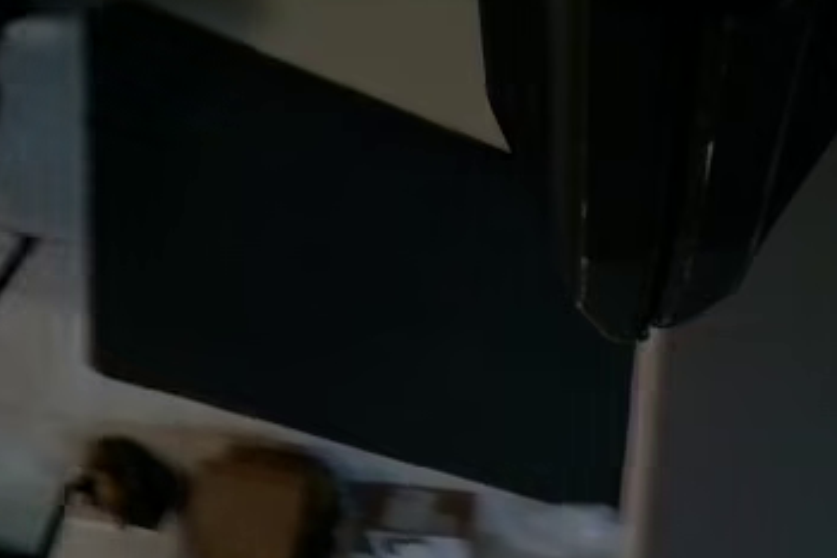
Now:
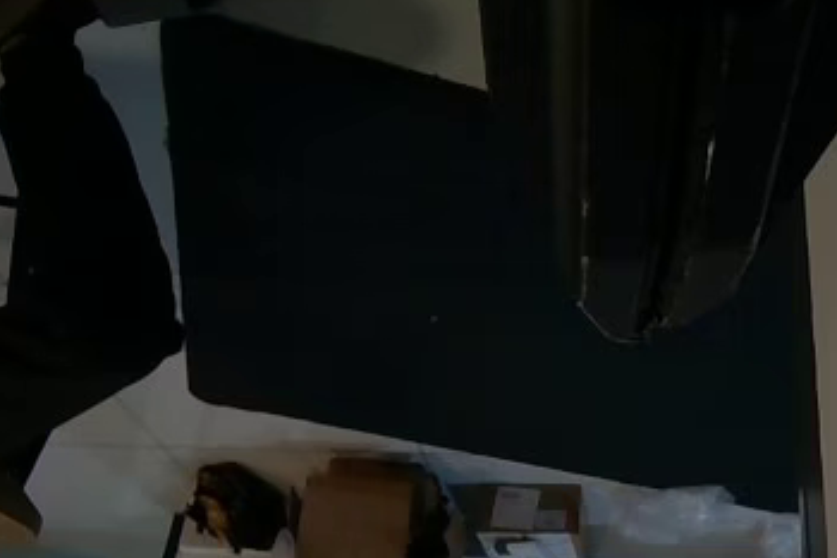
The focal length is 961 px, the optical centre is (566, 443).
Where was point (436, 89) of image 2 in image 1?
[356, 99]
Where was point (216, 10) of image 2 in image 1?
out of view
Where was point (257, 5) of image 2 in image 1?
out of view
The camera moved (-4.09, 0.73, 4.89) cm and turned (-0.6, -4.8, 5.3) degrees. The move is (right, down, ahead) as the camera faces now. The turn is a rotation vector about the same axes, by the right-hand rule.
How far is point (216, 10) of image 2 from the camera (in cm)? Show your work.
Same point in image 1: out of view, so can't triangulate
Depth by eye: about 98.2 cm
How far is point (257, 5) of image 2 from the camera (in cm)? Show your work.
Same point in image 1: out of view, so can't triangulate
Depth by eye: about 97.7 cm
